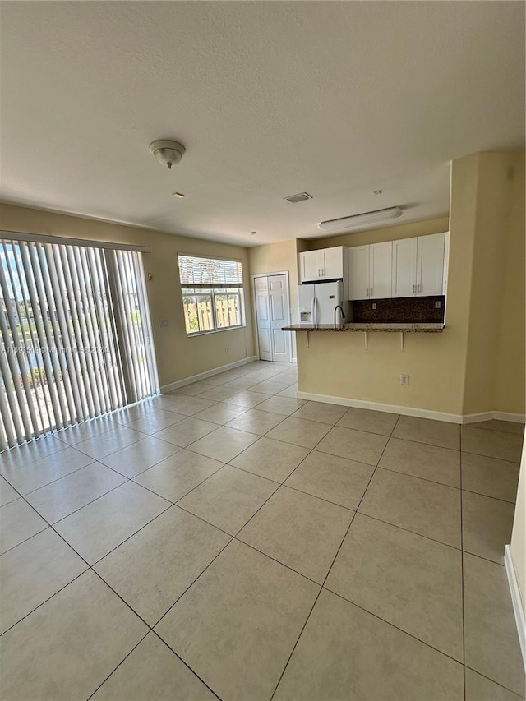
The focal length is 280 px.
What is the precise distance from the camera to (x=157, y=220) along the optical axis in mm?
3912

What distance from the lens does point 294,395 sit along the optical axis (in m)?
4.16

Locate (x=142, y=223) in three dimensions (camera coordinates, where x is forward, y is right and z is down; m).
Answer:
(4.04, -1.74, -1.83)

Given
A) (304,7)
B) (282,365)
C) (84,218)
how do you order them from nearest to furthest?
(304,7) < (84,218) < (282,365)

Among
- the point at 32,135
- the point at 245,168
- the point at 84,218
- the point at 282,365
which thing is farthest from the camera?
the point at 282,365

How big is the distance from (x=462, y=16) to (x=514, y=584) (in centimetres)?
257

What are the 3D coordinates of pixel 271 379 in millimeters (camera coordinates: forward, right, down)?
(5145, 159, 529)

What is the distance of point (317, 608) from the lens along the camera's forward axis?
51.3 inches

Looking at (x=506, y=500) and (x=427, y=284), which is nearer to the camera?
(x=506, y=500)

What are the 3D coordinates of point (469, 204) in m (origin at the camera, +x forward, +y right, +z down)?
(2.60, 1.92, -1.36)

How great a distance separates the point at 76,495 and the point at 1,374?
163 cm

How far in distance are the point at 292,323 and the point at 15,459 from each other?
4.87 metres

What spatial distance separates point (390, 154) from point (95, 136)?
2.27m

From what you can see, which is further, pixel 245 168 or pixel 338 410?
pixel 338 410

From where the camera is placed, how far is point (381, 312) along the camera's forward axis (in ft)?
16.9

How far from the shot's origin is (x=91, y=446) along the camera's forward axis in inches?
118

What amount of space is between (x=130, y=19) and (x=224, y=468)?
2.74 metres

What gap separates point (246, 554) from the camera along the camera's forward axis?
161 cm

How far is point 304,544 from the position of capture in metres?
1.65

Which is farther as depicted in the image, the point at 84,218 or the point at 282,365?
the point at 282,365

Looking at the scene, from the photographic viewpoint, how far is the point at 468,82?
63.1 inches

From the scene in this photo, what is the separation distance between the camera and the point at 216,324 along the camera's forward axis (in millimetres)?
5715

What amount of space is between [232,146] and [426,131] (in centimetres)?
143
